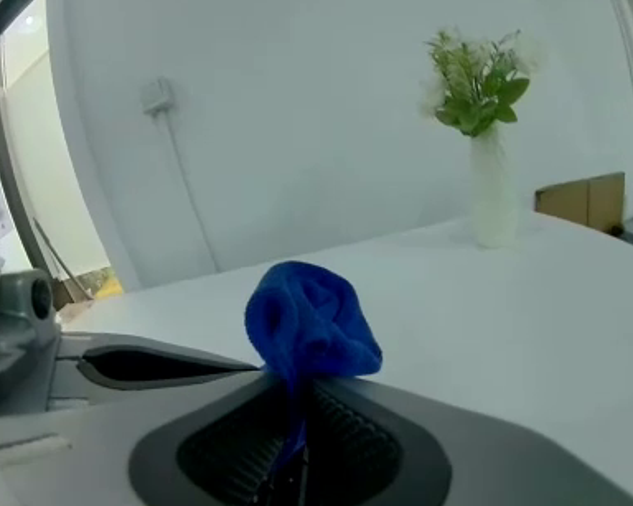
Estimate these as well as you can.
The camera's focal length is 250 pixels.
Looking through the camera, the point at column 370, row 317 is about 29.5 cm away.
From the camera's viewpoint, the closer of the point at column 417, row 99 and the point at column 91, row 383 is the point at column 91, row 383.
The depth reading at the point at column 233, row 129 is 58.3 cm.
